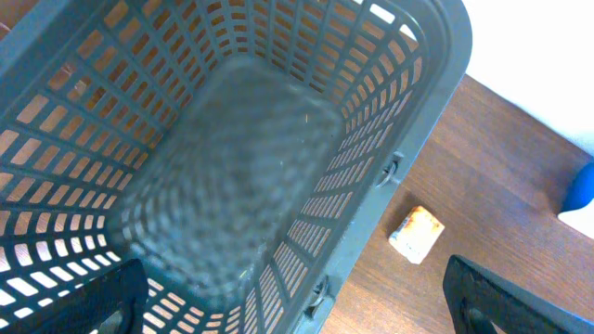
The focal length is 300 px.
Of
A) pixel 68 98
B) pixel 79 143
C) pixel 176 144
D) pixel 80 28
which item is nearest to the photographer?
pixel 80 28

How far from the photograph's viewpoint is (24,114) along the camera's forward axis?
0.838 feet

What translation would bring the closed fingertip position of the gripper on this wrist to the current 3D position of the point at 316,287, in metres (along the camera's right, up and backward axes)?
(0.013, -0.047, -0.107)

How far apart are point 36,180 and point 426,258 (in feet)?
1.710

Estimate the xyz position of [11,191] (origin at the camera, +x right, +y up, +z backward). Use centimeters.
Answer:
(-26.1, -2.1, -27.2)

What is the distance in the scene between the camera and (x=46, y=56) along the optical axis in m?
0.230

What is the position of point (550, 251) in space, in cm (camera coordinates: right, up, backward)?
(42.9, -14.3, -50.7)

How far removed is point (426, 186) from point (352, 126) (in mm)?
174

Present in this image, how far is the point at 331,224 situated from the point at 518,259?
43.7 centimetres

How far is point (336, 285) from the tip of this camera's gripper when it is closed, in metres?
0.122

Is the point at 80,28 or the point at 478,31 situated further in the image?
the point at 478,31

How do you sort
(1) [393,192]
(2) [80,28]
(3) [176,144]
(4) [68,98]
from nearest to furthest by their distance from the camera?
(1) [393,192] → (2) [80,28] → (4) [68,98] → (3) [176,144]

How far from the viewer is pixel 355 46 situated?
346 millimetres

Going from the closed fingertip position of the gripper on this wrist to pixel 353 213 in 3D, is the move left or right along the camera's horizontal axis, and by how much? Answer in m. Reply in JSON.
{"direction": "right", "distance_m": 0.040}

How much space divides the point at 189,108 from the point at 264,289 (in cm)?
30.1

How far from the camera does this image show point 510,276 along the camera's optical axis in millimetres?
494

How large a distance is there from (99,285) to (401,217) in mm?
480

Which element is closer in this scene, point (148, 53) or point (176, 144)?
point (148, 53)

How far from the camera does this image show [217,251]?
44.8 cm

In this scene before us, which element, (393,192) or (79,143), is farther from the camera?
(79,143)

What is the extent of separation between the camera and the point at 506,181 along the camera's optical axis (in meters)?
0.524

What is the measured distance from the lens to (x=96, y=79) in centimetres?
28.3

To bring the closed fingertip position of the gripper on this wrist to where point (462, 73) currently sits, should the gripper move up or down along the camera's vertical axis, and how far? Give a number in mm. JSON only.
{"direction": "up", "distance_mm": 105}

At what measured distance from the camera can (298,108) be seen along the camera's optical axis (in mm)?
492

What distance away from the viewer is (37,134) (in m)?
0.260

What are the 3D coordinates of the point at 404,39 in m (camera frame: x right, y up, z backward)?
(0.104, 0.127, -0.295)

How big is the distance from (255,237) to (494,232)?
15.72 inches
